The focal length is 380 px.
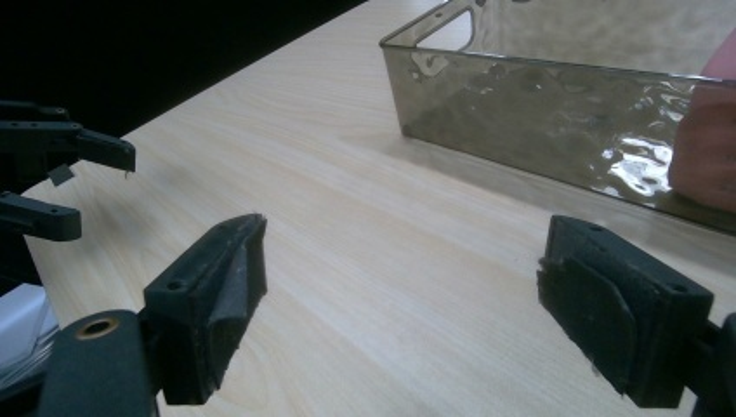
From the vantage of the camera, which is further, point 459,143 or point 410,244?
point 459,143

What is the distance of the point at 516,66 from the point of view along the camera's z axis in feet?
0.654

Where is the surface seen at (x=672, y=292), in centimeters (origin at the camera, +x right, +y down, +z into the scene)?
(5.0, 1.4, 6.2)

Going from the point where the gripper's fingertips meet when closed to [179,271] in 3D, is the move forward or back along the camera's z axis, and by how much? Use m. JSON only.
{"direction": "back", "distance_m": 0.044}

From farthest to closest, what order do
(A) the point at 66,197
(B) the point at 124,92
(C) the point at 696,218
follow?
(B) the point at 124,92 → (A) the point at 66,197 → (C) the point at 696,218

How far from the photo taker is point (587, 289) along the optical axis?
7.9 cm

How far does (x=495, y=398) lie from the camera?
6.05 inches

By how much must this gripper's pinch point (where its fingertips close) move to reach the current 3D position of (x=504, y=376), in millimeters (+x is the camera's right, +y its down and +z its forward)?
(49, 65, 47)

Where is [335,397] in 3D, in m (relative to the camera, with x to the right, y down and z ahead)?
(-0.014, 0.085, 0.170)

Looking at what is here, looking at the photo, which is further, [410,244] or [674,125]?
[410,244]

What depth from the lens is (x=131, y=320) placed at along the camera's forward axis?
0.062 m

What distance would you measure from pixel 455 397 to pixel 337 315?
0.236 feet

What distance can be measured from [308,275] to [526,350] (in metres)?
0.125

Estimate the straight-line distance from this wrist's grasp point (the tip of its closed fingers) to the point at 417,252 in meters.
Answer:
0.111

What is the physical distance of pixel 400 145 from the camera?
0.305m

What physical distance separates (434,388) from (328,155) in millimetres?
208

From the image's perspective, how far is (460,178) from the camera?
258 millimetres

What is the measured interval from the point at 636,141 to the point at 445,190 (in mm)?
108

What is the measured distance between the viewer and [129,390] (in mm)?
48

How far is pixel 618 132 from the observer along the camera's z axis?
0.608ft

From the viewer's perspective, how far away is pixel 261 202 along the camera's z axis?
0.294 m

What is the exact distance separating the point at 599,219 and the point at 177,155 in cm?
37.7

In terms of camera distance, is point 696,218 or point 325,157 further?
point 325,157

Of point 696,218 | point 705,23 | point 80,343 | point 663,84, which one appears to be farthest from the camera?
point 705,23

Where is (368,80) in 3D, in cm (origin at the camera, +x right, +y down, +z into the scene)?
(0.1, -13.8, 41.0)

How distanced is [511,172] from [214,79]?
77.6 centimetres

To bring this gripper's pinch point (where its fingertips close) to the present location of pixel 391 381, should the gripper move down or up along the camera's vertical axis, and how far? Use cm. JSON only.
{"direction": "down", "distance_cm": 7.1}
